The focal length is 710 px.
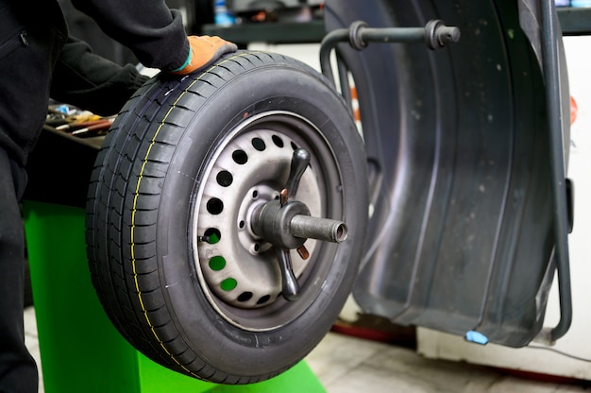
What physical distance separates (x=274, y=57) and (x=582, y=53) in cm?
94

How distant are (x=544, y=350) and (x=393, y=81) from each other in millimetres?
923

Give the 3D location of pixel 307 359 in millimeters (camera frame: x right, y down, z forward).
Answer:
(41, 565, 2459)

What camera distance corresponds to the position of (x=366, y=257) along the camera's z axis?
2.19m

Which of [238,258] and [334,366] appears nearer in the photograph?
[238,258]

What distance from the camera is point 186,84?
130 centimetres

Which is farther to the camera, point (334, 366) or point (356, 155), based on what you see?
point (334, 366)

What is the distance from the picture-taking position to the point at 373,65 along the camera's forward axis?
2.09 metres

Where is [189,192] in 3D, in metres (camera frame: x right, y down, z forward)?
(-0.19, -0.01, 1.26)

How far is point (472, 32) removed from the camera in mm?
1943

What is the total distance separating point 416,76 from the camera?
6.91ft

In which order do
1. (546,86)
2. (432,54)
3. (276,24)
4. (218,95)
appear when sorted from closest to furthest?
(218,95) → (546,86) → (432,54) → (276,24)

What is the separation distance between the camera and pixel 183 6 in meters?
3.30

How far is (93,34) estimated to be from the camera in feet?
10.6

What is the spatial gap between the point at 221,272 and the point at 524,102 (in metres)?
1.03

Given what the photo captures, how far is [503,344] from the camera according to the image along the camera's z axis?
1794 mm

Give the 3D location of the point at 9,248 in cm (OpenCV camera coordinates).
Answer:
(-52, 10, 130)

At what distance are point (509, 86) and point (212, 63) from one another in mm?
965

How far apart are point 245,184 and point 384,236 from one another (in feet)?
2.99

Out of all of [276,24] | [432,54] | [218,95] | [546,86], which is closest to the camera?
[218,95]

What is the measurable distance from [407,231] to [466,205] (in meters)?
0.20

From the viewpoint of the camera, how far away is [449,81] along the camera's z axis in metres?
2.06

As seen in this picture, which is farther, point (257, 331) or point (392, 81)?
point (392, 81)
